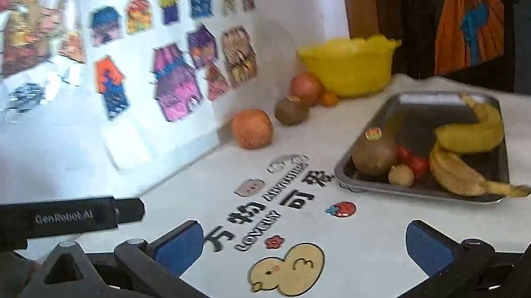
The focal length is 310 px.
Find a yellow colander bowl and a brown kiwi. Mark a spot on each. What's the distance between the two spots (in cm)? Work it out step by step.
Yellow colander bowl: at (353, 68), depth: about 56.7 cm
Brown kiwi: at (292, 111), depth: about 53.5 cm
Difference in the image plane: about 14.1 cm
Depth difference = 56.7 - 53.5 = 3.2 cm
Total distance = sqrt(difference in the image plane^2 + depth difference^2) = sqrt(14.1^2 + 3.2^2) = 14.5 cm
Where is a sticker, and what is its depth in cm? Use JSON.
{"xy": [295, 273], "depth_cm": 25.3}
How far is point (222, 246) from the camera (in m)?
0.296
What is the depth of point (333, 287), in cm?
23.4
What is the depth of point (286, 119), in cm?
54.0
